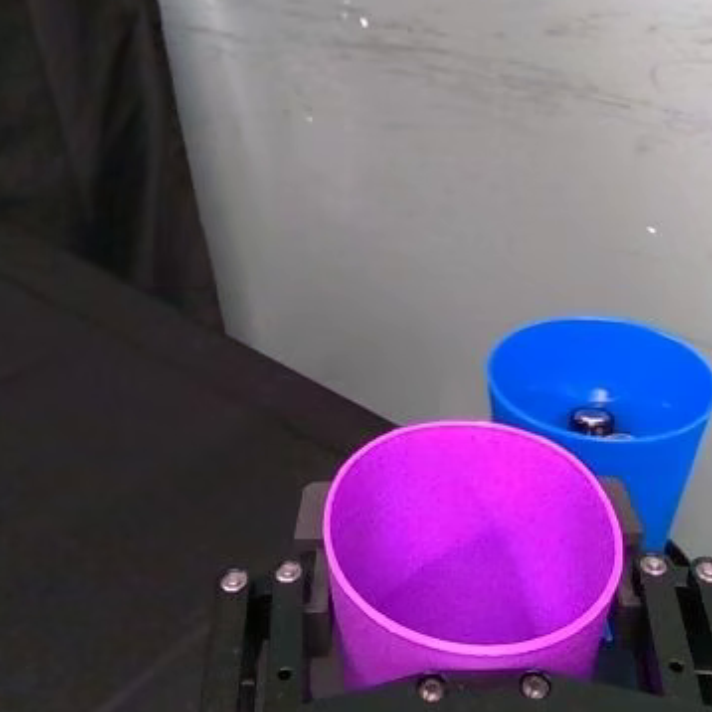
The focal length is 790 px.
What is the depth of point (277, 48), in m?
0.878
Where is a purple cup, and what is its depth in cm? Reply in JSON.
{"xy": [472, 539], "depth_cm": 16.7}
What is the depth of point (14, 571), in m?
0.377
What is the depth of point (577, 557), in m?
0.154
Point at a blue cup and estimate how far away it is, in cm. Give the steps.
Position in the image: (559, 370)
Edges: (525, 326), (691, 466)
Apparent span = √((691 − 525)² + (466 − 326)²) = 217 px
Real span ≈ 6.3 cm
Depth = focal length × real span ÷ apparent span = 790 × 6.3 ÷ 217 = 22.9 cm
